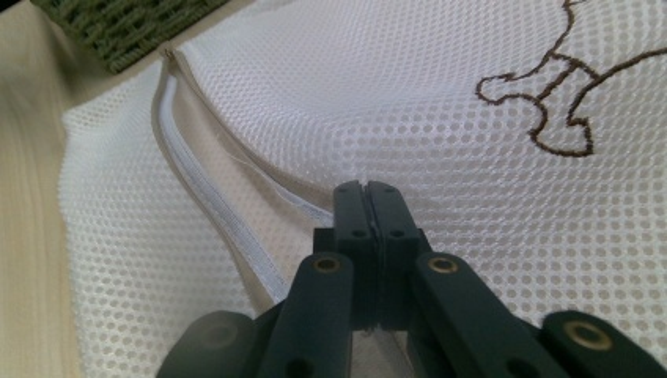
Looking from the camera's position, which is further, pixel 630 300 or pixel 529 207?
pixel 529 207

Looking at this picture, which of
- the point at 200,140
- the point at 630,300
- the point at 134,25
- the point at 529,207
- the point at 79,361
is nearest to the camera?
the point at 630,300

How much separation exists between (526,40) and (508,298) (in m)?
0.096

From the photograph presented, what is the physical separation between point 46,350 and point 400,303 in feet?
0.497

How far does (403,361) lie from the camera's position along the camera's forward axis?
0.265 ft

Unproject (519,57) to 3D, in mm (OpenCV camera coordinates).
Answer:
(68, -47, 123)

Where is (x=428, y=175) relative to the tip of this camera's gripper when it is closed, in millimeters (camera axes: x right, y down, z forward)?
(20, -10, -10)

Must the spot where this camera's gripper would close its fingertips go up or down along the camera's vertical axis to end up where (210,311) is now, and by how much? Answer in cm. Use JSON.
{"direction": "down", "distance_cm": 2.9}

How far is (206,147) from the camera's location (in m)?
0.160

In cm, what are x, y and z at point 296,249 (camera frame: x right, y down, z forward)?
(-1.1, 1.8, 10.2)

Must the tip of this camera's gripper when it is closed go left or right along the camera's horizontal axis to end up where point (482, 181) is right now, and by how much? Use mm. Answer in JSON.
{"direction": "right", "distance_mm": 40}

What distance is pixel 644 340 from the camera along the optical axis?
0.073 meters

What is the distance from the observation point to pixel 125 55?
0.790 feet

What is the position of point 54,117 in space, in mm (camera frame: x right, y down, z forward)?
(-194, -49, 236)

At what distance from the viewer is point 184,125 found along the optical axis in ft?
0.561

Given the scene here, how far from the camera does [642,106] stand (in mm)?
105

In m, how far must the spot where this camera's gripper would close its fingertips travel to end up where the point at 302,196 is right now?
0.019

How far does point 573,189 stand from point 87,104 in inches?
10.26

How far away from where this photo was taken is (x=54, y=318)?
0.479ft

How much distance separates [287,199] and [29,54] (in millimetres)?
340

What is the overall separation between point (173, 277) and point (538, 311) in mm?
108

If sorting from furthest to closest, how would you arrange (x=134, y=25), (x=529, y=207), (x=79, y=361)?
(x=134, y=25), (x=79, y=361), (x=529, y=207)

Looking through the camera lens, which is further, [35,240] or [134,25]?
[134,25]

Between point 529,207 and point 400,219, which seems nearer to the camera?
point 400,219

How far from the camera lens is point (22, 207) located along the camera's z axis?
194mm

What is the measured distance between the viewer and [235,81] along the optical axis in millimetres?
175

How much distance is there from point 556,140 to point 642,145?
24 millimetres
